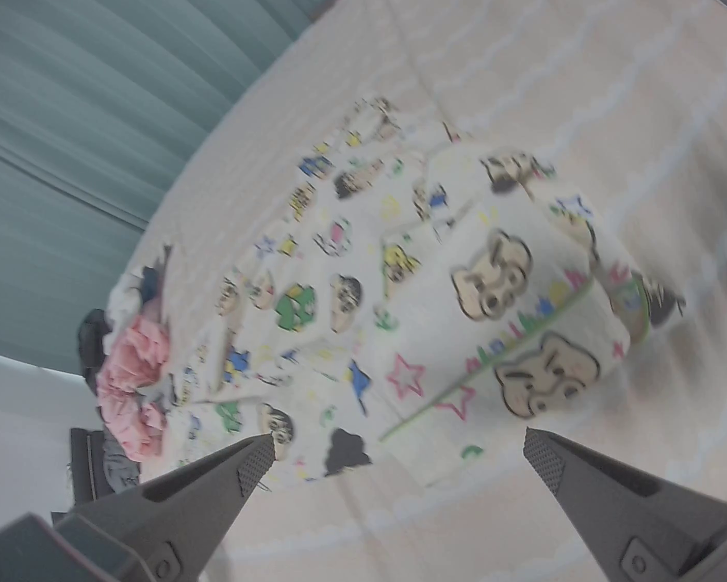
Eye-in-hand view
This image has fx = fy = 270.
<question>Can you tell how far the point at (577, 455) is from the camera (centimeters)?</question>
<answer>5.1 cm</answer>
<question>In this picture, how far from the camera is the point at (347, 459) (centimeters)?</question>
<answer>17.8 cm</answer>
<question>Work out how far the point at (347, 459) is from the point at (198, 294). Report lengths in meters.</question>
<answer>0.404 m</answer>
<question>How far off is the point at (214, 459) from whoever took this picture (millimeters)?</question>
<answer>62 mm</answer>
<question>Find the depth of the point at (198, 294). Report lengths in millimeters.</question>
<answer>441 mm</answer>
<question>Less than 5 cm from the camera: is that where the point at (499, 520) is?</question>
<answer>no</answer>
